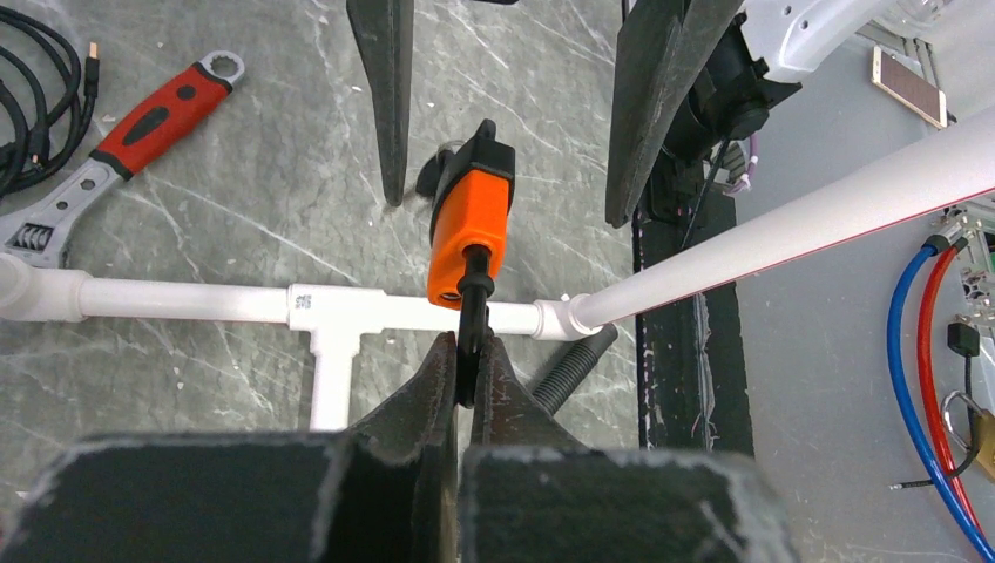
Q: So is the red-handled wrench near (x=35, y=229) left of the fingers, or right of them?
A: left
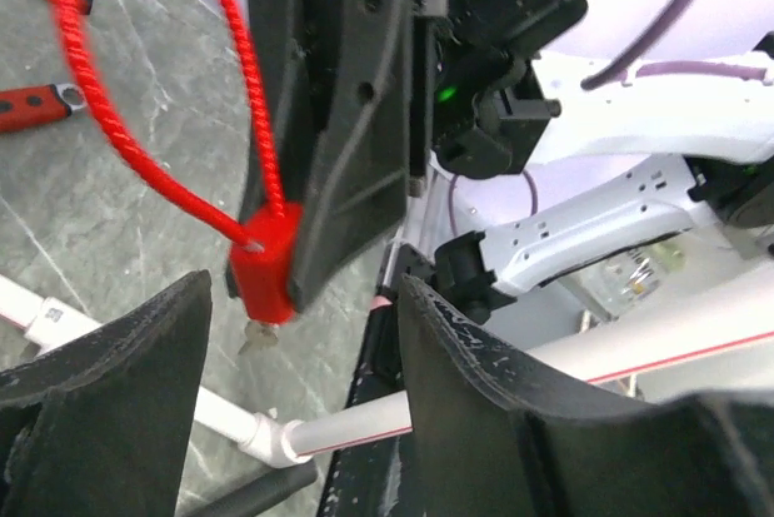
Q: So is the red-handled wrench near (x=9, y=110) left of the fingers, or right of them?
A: left
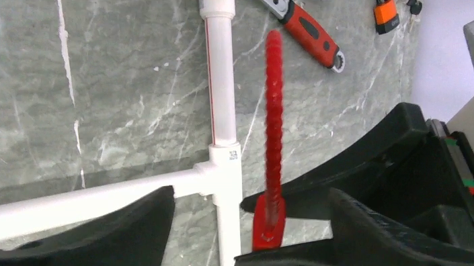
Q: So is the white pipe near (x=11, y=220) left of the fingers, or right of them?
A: left
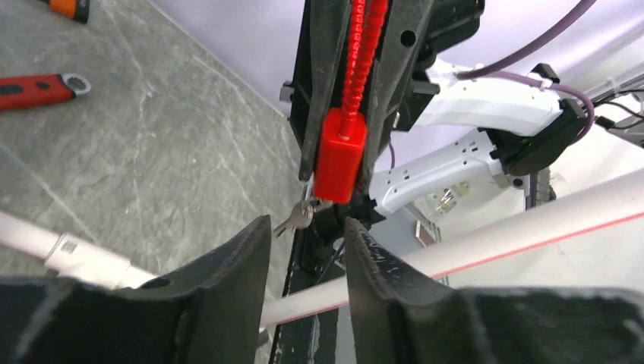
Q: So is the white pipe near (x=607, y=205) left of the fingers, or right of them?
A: right
